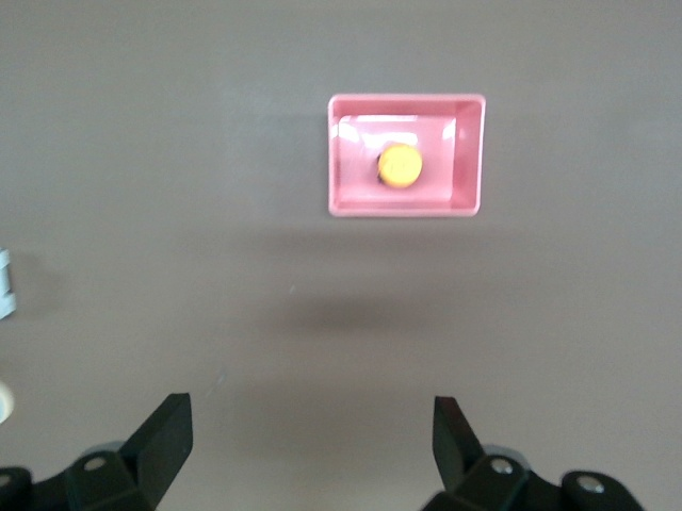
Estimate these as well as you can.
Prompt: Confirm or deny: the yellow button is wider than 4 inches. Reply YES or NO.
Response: NO.

